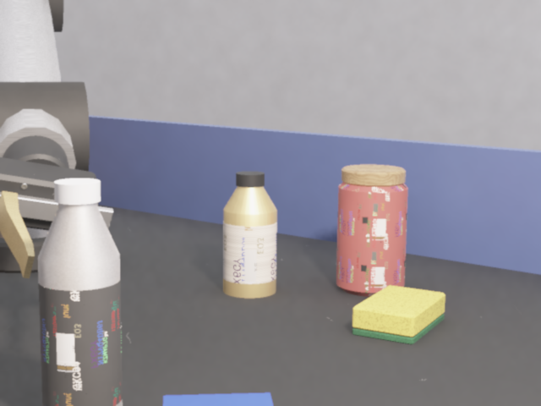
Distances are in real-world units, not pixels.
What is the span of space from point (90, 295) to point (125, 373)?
0.151 m

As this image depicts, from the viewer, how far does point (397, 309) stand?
83.2cm

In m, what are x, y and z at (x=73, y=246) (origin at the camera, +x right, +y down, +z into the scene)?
(-0.128, 0.028, 0.605)

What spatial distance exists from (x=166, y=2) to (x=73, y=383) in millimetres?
3548

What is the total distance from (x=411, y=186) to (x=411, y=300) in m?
0.321

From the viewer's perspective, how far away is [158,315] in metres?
0.898

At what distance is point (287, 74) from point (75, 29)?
1.019 m

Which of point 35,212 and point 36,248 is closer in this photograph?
point 35,212

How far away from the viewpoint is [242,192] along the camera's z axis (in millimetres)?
957

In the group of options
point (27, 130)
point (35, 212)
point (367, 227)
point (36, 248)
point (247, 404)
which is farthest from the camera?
point (36, 248)

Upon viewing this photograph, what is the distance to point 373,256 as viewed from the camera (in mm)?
957

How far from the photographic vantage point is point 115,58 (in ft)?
13.549

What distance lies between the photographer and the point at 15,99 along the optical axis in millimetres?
852

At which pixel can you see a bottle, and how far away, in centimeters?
(79, 302), 60.6 centimeters

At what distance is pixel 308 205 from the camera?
1256 mm

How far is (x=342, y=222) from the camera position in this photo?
38.25 inches

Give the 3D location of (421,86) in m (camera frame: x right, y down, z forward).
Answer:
(0.602, -0.464, 3.708)

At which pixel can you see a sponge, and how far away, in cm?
[398,314], 81.9 cm

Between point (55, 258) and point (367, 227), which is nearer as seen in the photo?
point (55, 258)
